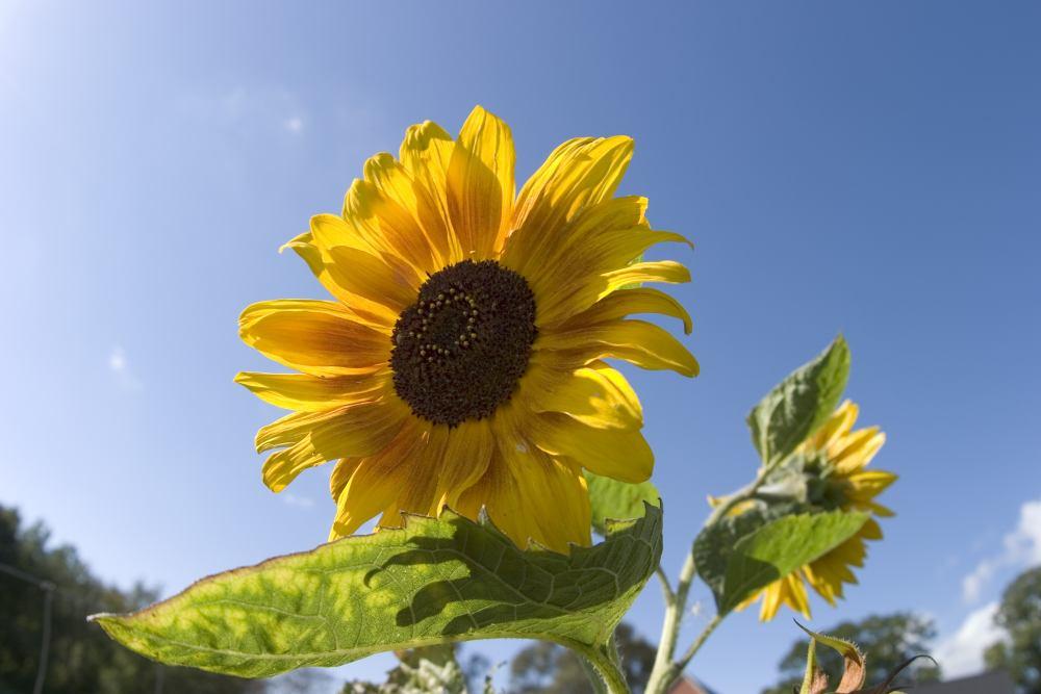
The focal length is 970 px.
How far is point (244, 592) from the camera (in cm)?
22.6
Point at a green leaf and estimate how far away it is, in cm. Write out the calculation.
Pixel: (400, 597)
Endpoints: (92, 618), (654, 568)
Span in the image = sqrt((654 - 92)^2 + (618 - 568)^2) = 564 px
Physical span: about 13.7 cm
Distance from the camera = focal length * physical span / span in the image = 970 * 13.7 / 564 = 23.6 cm
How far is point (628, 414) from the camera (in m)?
0.271
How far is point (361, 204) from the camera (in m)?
0.323
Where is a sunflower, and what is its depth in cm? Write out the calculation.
Pixel: (471, 337)
Endpoints: (274, 490), (630, 156)
Span in the image = sqrt((630 - 274)^2 + (490 - 156)^2) = 488 px
Physical span: about 16.2 cm
Distance from the camera = focal length * physical span / span in the image = 970 * 16.2 / 488 = 32.2 cm
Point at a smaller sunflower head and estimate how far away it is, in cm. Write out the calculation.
Pixel: (831, 490)
Endpoints: (802, 613), (856, 407)
Span in the image = sqrt((856 - 802)^2 + (613 - 407)^2) = 213 px
Physical span: about 12.4 cm
Distance from the camera = focal length * physical span / span in the image = 970 * 12.4 / 213 = 56.5 cm
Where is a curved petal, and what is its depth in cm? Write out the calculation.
Pixel: (623, 345)
Endpoints: (539, 335), (695, 360)
Span in the image = sqrt((695 - 539)^2 + (360 - 335)^2) = 158 px
Physical span: about 4.7 cm
Distance from the camera = focal length * physical span / span in the image = 970 * 4.7 / 158 = 28.9 cm
